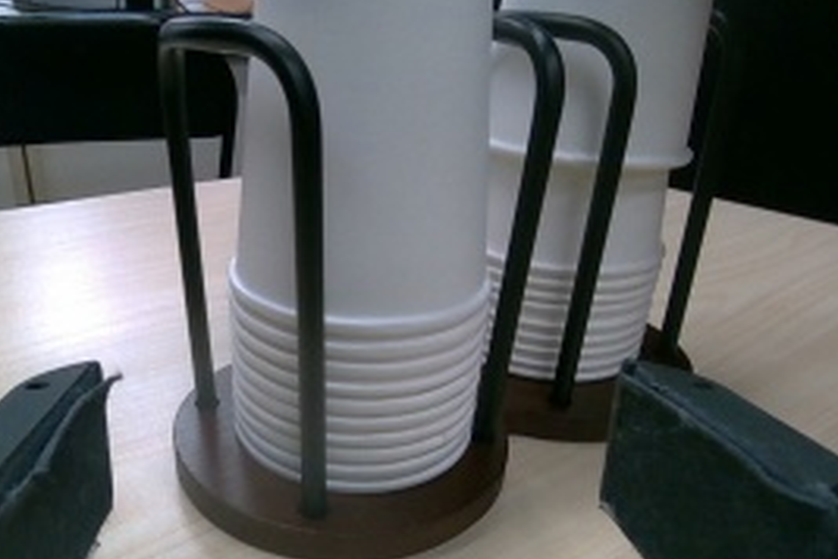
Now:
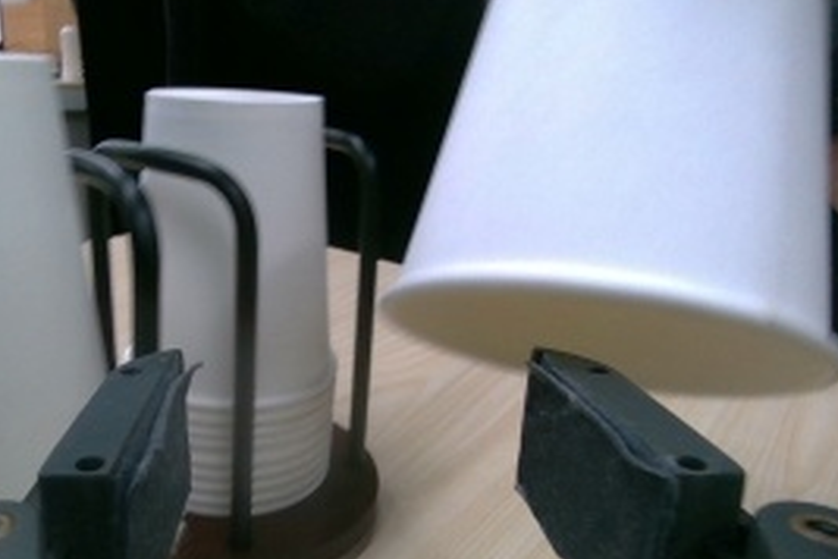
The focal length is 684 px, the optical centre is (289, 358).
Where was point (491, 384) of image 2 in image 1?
[807, 307]
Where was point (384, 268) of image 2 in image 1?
[666, 195]
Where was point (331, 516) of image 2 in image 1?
hidden
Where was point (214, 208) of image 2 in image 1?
[583, 75]
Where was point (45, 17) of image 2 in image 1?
out of view
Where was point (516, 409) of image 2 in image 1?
out of view
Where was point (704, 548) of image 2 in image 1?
on the gripper
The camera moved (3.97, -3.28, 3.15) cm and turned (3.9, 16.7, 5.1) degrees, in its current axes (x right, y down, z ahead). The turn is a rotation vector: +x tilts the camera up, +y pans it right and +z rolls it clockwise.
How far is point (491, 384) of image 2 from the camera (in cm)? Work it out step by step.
In image 1: (807, 307)
Lens distortion: small
With the camera's turn undone = (807, 307) rotated by (-3.9, -16.7, -5.1) degrees = (539, 327)
Parallax in y = 327 - 384 = -57 px
Pixels from centre = 327 - 358 = -31 px
Depth = (focal length * move down - pixels from centre * move ahead) / parallax = (684 * (-3.28) - (-31) * 3.15) / (-57) = (-2243.52 - (-97.65)) / (-57) = -2145.87 / (-57) = 37.6 cm
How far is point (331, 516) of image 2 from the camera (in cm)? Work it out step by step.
In image 1: hidden, so can't triangulate
Depth ~ 23.5 cm
